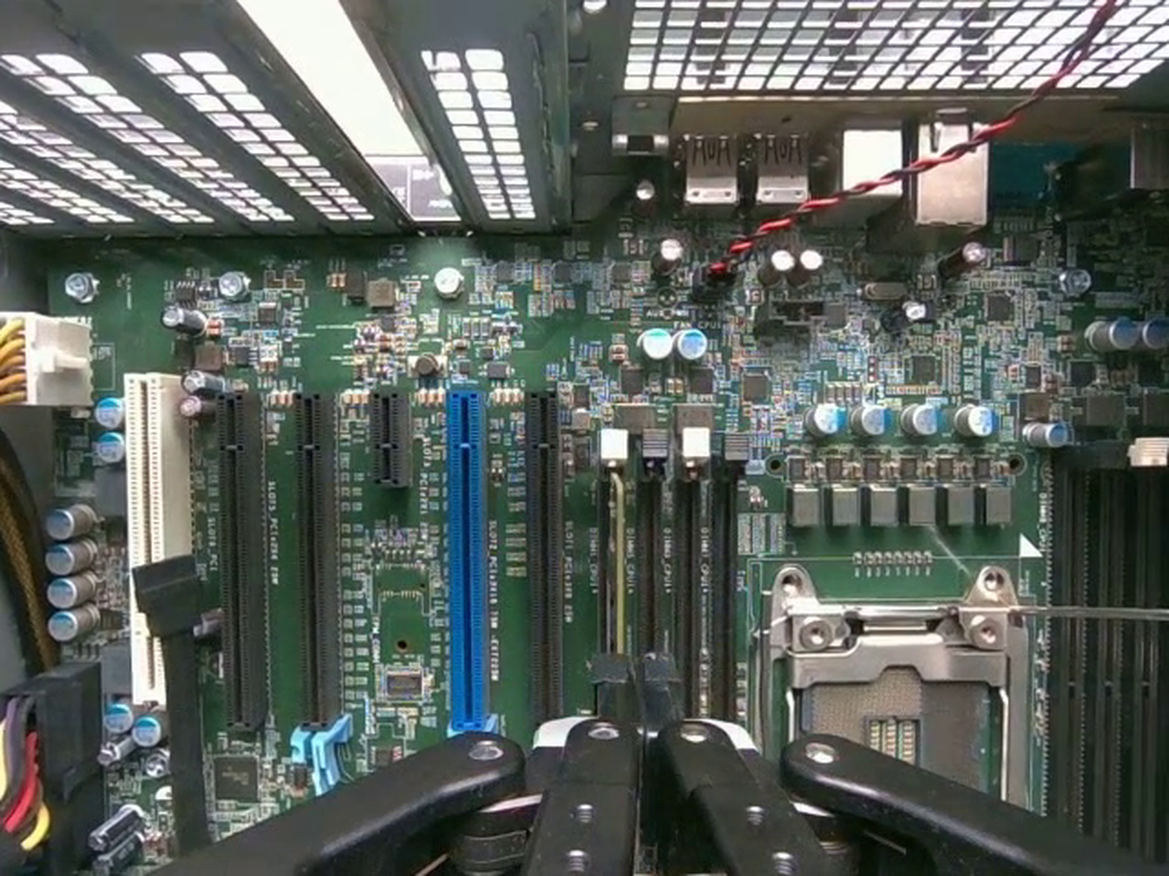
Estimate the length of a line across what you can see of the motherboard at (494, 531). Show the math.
True size ≈ 27.0 cm
Endpoints: (59, 556), (1053, 501)
Apparent size = √((1053 - 59)² + (556 - 501)²) = 996 px
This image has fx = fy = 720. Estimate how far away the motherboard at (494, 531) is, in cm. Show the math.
Distance = focal length × true size / apparent size = 720 × 27.0 / 996 = 19.5 cm
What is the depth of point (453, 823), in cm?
9.1
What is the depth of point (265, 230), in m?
0.189
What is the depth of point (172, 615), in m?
0.177
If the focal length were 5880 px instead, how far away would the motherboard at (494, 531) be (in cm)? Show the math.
Distance = focal length × true size / apparent size = 5880 × 27.0 / 996 = 159.4 cm
